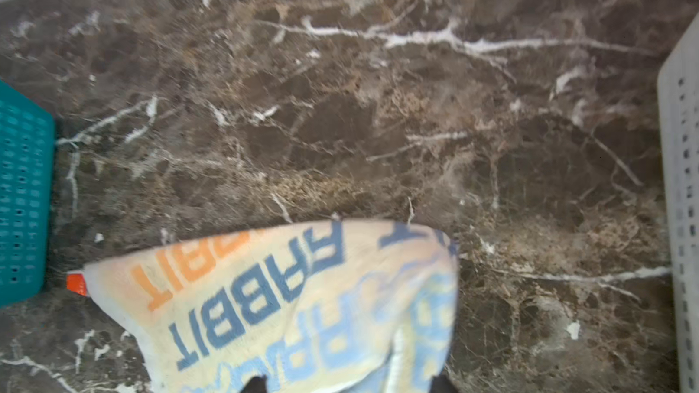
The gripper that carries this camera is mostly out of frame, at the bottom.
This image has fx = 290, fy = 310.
<question>Would you say the teal perforated basket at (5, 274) is left or right of the gripper?
A) right B) left</question>
<answer>B) left</answer>
<question>What's the approach distance from the fingertips to the teal perforated basket?
A) 17.5 cm B) 33.3 cm</question>
<answer>A) 17.5 cm</answer>
